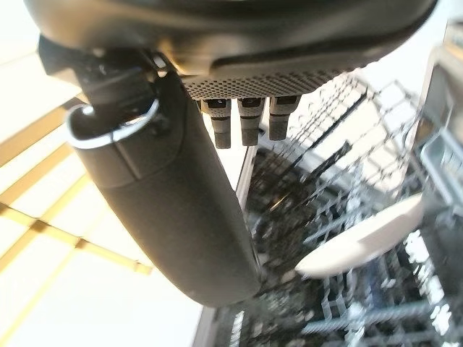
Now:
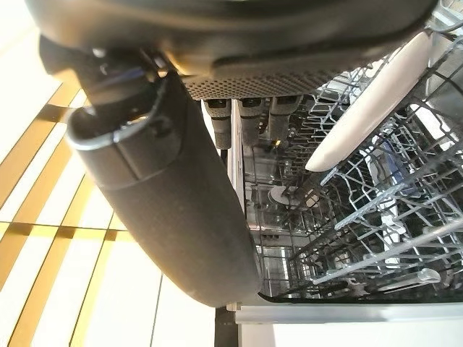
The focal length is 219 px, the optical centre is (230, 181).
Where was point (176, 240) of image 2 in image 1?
on the gripper
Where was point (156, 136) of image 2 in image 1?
on the gripper
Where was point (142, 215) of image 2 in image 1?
on the gripper
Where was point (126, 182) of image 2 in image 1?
on the gripper
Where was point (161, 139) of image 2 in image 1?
on the gripper
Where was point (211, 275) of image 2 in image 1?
on the gripper
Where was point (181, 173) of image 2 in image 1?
on the gripper
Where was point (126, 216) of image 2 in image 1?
on the gripper
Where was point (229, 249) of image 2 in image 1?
on the gripper
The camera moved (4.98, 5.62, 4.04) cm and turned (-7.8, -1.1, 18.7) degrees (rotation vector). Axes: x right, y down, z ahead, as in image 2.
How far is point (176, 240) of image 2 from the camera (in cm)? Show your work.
In image 1: it moves with the camera, so can't triangulate
Depth ≈ 6.5 cm
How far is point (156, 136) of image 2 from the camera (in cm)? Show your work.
In image 1: it moves with the camera, so can't triangulate
Depth ≈ 5.1 cm
